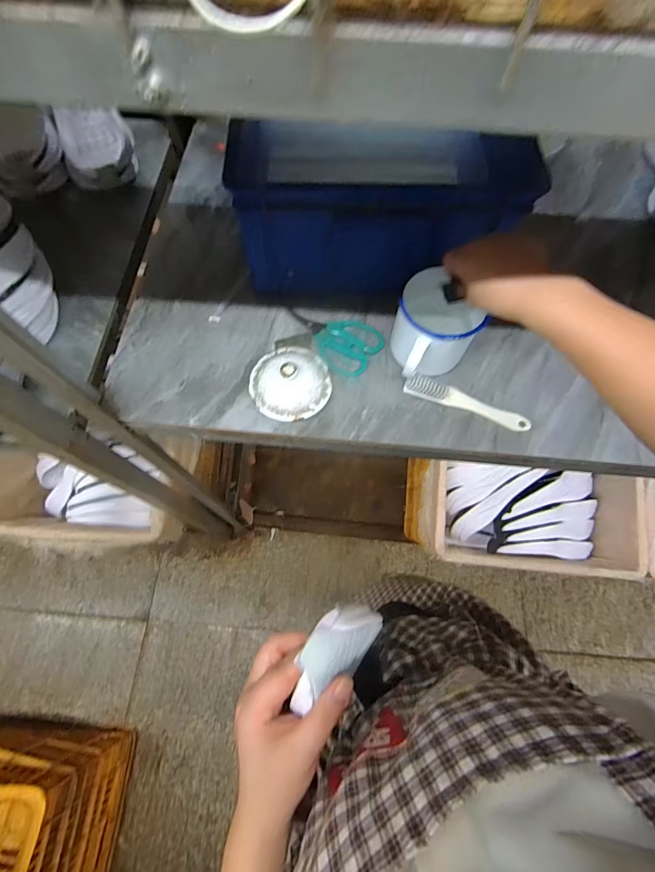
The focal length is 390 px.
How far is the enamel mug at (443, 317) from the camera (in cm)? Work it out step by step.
Edge pixels: (405, 375), (480, 308)
Real span across the view ≈ 12.5 cm
Span in the image = √((480 − 405)² + (375 − 308)²) = 101 px
Depth = focal length × real span ÷ span in the image = 390 × 12.5 ÷ 101 = 48.3 cm
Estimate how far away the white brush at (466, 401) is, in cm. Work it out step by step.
Edge pixels: (404, 381), (531, 426)
Real span across the view ≈ 17.2 cm
Span in the image = √((531 − 404)² + (426 − 381)²) = 135 px
Depth = focal length × real span ÷ span in the image = 390 × 17.2 ÷ 135 = 49.7 cm
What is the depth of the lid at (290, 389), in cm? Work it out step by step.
Edge pixels: (248, 386), (332, 386)
Real span across the view ≈ 10.6 cm
Span in the image = 332 − 248 = 84 px
Depth = focal length × real span ÷ span in the image = 390 × 10.6 ÷ 84 = 49.2 cm
